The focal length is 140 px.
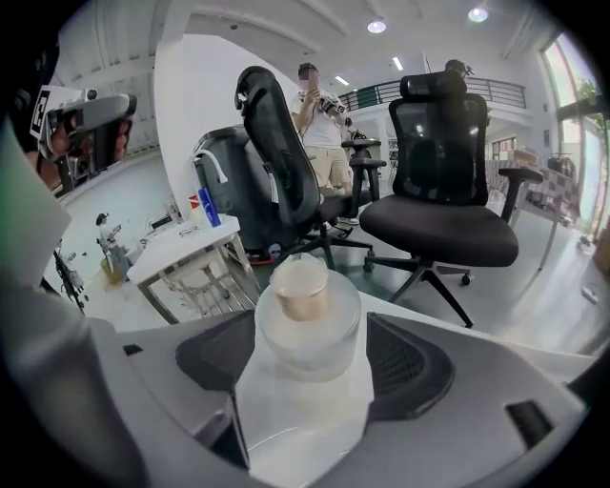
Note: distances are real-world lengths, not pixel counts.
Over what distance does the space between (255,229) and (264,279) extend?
1.275ft

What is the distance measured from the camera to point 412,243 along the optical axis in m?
0.350

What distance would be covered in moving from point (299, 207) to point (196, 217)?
751 mm

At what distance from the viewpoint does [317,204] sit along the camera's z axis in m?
0.618

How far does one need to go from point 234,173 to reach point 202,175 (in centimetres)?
47.7

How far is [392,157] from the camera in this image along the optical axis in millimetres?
4250

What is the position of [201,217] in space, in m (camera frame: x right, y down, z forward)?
(-0.729, -0.172, 0.863)

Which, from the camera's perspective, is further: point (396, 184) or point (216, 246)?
point (396, 184)

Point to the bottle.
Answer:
(307, 319)

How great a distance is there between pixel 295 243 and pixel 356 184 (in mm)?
816

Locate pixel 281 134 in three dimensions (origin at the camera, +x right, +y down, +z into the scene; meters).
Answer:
(-0.100, -0.431, 0.493)

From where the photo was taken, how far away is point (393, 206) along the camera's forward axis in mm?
502

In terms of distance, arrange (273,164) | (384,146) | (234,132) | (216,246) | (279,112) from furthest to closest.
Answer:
(384,146), (234,132), (273,164), (216,246), (279,112)

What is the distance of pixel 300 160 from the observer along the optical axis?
21.70 inches

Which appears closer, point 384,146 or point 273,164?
point 273,164

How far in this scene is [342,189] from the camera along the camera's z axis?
0.815 metres

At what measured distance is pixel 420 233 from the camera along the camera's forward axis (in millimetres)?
334

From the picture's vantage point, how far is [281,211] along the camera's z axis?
71.8 centimetres
